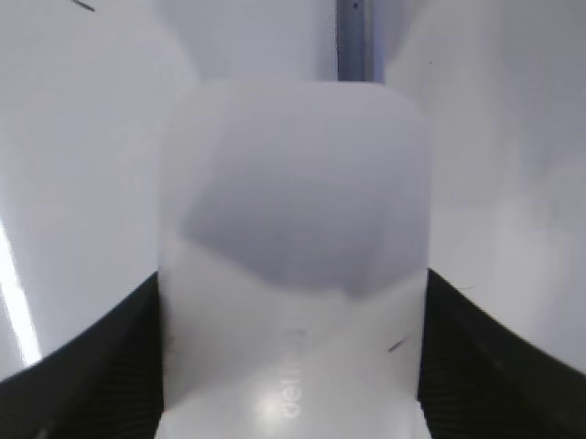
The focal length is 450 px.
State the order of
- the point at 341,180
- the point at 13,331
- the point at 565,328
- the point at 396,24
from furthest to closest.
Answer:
1. the point at 565,328
2. the point at 13,331
3. the point at 396,24
4. the point at 341,180

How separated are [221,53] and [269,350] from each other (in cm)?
11.2

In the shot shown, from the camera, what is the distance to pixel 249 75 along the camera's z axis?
0.172 metres

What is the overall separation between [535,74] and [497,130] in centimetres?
2.6

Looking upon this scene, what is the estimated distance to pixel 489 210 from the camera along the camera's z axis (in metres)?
0.200

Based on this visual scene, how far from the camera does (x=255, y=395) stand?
111 millimetres

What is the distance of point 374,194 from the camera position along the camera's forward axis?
0.101 metres

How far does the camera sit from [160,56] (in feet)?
0.552

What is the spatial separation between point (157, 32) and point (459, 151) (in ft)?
0.423

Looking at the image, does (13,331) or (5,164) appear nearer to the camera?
(5,164)

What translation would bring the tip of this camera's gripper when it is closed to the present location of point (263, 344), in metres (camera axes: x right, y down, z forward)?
(-0.006, 0.009, -0.013)

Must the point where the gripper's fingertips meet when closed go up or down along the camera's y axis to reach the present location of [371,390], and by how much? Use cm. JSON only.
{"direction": "down", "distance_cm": 2.2}

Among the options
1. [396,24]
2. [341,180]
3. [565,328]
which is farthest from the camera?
[565,328]

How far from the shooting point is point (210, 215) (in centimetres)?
10.1

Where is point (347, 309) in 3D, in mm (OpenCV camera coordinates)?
(12, 25, 107)

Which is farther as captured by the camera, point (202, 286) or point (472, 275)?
point (472, 275)

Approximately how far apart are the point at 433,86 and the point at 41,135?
0.155 m

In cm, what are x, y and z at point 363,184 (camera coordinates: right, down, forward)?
(1.5, -0.4, 10.1)

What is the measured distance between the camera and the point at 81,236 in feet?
0.613

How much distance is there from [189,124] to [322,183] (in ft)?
0.104

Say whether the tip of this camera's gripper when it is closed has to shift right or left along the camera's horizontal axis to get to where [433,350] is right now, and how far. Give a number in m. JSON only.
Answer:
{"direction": "right", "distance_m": 0.032}

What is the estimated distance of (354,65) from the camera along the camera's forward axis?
0.563ft

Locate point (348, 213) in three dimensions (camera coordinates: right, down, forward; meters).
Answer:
(0.012, 0.002, 0.102)

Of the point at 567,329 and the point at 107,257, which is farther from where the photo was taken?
the point at 567,329

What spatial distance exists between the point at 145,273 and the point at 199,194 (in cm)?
10.8

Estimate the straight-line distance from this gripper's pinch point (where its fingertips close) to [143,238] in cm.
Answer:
9.2

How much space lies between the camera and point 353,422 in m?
0.115
